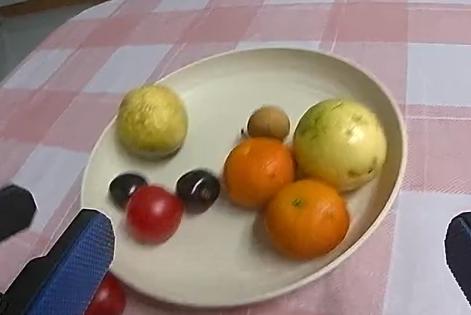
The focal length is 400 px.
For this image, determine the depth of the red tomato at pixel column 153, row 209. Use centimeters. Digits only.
20.7
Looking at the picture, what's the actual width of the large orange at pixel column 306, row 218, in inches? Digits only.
1.5
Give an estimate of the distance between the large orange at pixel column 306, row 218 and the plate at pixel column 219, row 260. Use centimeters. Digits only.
6.0
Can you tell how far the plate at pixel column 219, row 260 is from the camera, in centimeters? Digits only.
20.4
